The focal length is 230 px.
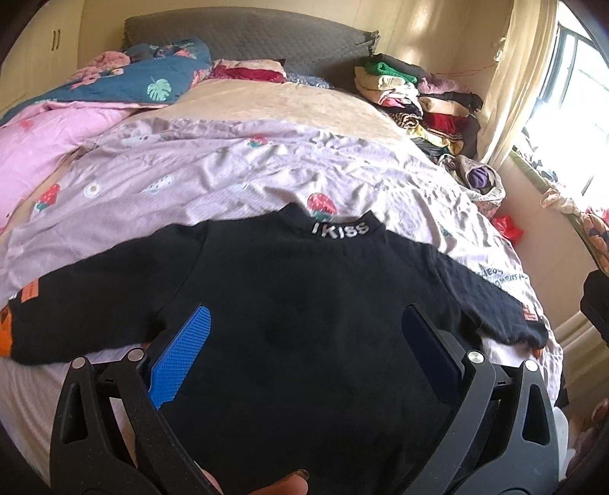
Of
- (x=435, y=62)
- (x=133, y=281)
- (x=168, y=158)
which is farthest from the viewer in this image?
(x=435, y=62)

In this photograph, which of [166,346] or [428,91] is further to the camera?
[428,91]

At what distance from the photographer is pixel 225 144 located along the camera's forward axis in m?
0.463

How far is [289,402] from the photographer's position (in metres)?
0.173

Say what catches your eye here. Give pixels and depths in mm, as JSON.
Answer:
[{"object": "bed", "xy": [236, 160], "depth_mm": 433}]

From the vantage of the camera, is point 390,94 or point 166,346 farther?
point 390,94

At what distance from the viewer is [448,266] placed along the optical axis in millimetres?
350

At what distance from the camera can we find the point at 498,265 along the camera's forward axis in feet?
1.332

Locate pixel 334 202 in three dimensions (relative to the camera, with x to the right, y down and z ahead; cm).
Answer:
(5.5, -7.2, 41.6)

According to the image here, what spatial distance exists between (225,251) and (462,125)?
2000 millimetres

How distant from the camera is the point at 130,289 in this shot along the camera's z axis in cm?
20.2

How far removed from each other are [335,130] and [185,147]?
1.716 feet

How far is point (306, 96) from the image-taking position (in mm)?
1097

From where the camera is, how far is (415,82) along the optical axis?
125.5cm

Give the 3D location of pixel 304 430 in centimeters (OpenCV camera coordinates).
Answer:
(0.0, 16.0, 15.3)

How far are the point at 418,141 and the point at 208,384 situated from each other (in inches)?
69.16

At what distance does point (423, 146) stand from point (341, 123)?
0.970 m

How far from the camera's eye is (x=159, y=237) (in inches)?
9.81
